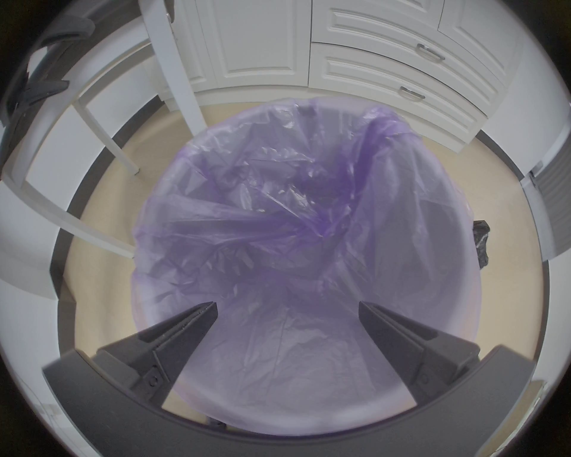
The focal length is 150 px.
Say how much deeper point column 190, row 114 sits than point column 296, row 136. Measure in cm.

2.3 cm.

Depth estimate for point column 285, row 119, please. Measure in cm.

Looks like 12.6 cm.

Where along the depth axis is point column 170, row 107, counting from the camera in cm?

Around 60.2 cm.

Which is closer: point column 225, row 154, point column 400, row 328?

Point column 400, row 328 is in front.

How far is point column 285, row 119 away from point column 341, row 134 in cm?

Looks like 5.6 cm.

